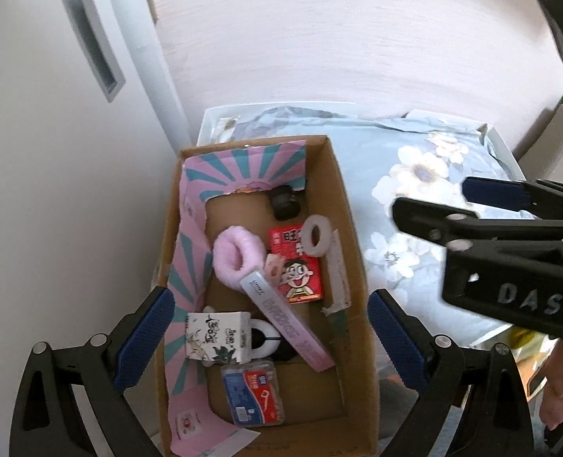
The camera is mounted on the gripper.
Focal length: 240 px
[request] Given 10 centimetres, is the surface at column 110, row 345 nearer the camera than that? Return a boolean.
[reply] True
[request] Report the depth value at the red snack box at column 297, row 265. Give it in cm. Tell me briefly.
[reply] Maybe 26.2 centimetres.
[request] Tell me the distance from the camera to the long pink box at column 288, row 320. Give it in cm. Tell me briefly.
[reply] It's about 22.2 centimetres away.
